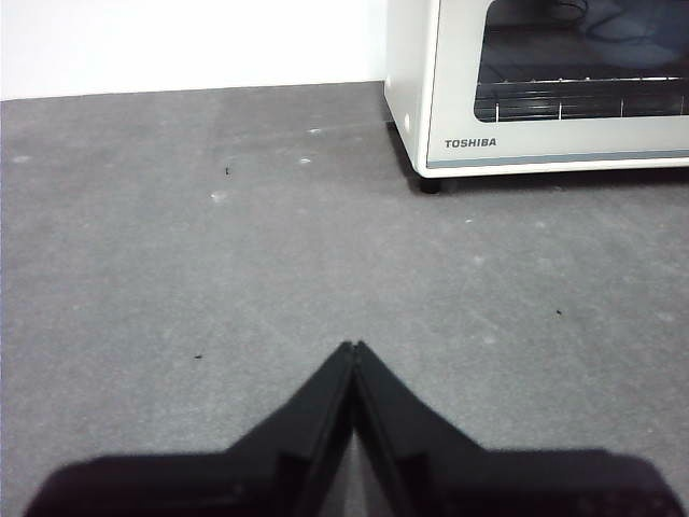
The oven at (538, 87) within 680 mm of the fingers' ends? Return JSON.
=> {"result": true}
